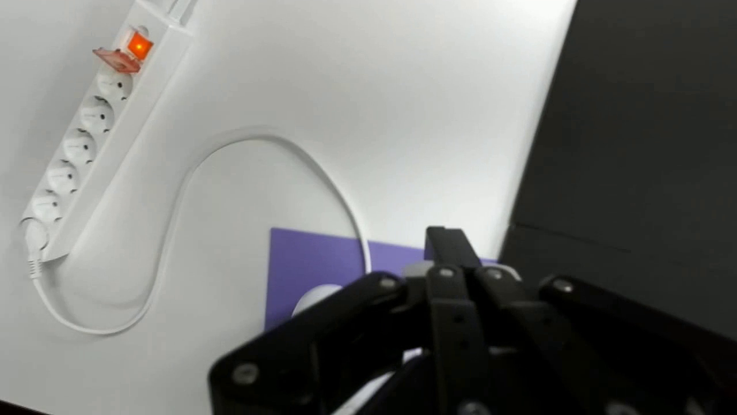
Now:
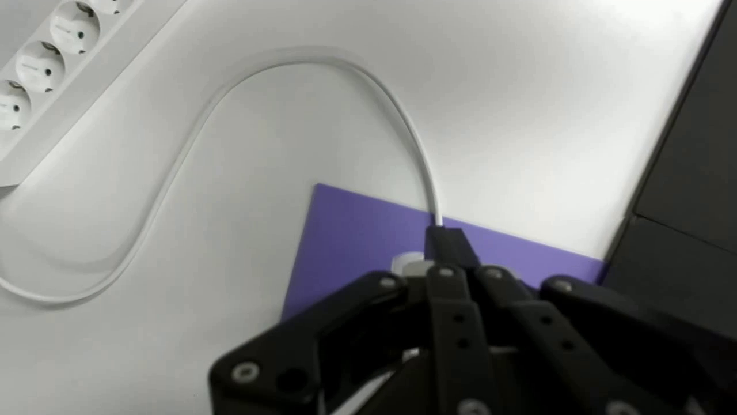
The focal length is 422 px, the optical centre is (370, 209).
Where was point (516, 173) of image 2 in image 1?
[418, 202]
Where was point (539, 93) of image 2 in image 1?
[426, 139]
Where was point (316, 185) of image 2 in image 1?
[272, 229]
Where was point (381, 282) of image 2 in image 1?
on the gripper
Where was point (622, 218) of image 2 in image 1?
[506, 227]
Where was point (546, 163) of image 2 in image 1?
[441, 192]
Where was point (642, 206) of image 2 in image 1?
[519, 216]
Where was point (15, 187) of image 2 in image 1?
[66, 255]
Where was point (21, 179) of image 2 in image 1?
[70, 248]
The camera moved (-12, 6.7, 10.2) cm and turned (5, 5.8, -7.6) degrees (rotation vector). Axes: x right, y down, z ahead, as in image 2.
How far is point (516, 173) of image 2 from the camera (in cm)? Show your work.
In image 1: (418, 202)
Lens distortion: small
Corrected for the turn = (418, 202) rotated by (-5, -5.8, 7.6) degrees = (373, 242)
Shift in x = 373 - 516 = -143 px
Pixels from centre = 373 - 370 = 3 px
Depth = (focal length * move right - pixels from centre * move ahead) / shift = (422 * (-12) - 3 * 10.2) / (-143) = (-5064 - 30.6) / (-143) = -5094.6 / (-143) = 35.6 cm
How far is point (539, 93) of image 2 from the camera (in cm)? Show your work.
In image 1: (426, 139)
Lens distortion: small
Corrected for the turn = (426, 139) rotated by (-5, -5.8, 7.6) degrees = (389, 182)
Shift in x = 389 - 539 = -150 px
Pixels from centre = 389 - 370 = 19 px
Depth = (focal length * move right - pixels from centre * move ahead) / shift = (422 * (-12) - 19 * 10.2) / (-150) = (-5064 - 193.8) / (-150) = -5257.8 / (-150) = 35.1 cm
